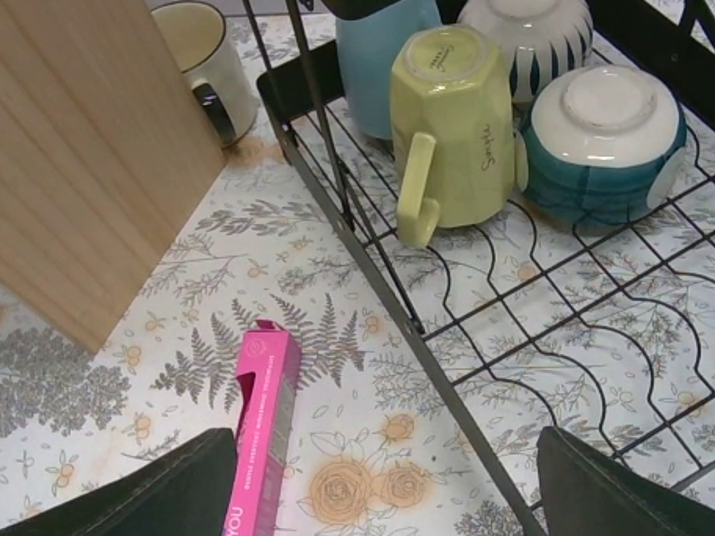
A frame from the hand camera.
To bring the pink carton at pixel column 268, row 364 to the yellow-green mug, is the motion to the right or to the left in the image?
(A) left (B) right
B
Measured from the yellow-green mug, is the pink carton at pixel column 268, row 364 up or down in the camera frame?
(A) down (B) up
A
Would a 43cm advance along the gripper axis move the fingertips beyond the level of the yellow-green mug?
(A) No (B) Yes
B
